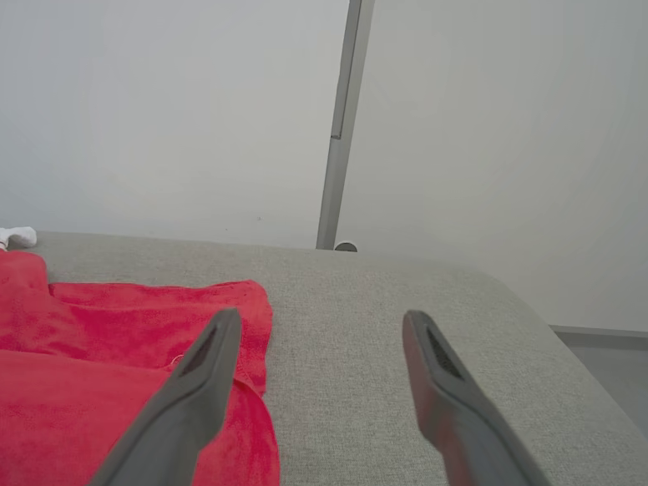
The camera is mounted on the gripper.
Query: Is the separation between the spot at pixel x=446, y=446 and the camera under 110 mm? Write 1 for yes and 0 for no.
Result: 1
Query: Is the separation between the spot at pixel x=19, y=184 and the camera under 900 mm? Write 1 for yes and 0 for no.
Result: 1
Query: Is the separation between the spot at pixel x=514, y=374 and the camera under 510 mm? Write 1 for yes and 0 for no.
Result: 1
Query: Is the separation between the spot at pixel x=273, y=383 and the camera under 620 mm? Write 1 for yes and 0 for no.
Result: 1
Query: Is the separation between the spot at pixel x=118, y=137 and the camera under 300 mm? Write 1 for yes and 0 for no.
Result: 0
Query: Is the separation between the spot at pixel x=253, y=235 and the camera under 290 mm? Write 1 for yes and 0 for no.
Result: 0
